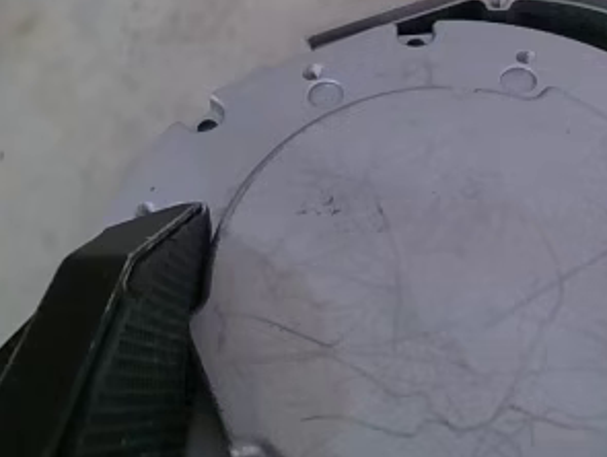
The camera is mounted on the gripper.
The surface at column 472, row 161 and the surface at column 566, row 353: distance? Roughly is fine.
My estimate is 1 inch.
Is the surface at column 278, row 418 more in the foreground than the surface at column 254, row 149? True or false?
true
From the camera's point of view, is the surface at column 352, row 188 more than 2.2 inches away? True or false?
true
Please report the distance between the lens and the surface at column 398, row 455. Roughly is fine.
Maybe 3 inches.
I want to know how far the surface at column 254, row 149 is from the surface at column 398, row 455. Roughly is fine.
About 2 inches, straight-line.
Measure how far the surface at column 550, row 143 and the surface at column 352, row 188 are from each other. Roughly is fine.
I get 1 inch.
